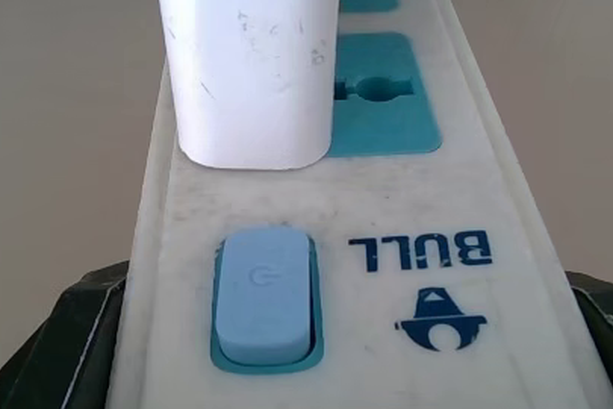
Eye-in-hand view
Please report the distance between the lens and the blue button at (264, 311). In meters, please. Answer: Around 0.067 m
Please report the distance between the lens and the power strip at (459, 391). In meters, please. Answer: Around 0.064 m
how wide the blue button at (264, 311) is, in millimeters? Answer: Around 10 mm
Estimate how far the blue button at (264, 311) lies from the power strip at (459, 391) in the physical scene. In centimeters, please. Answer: Around 2.3 cm
